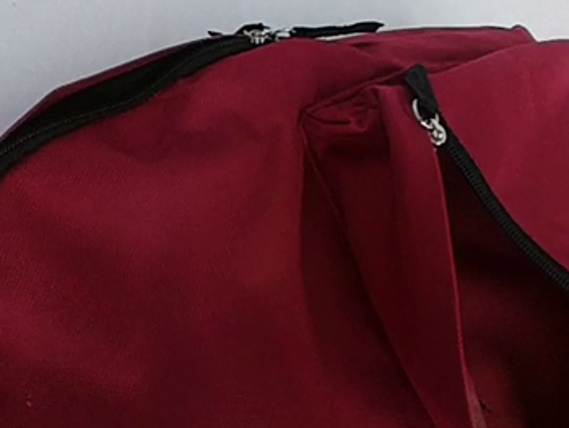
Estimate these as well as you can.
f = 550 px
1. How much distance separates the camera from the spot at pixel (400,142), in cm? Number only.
18.6
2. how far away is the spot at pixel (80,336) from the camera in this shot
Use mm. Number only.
164
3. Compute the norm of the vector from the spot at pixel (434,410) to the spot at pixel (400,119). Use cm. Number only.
10.1
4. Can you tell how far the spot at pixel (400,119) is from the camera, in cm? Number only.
19.0
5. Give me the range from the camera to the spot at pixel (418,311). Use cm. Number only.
17.2
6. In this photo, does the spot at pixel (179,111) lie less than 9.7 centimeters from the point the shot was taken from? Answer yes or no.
no
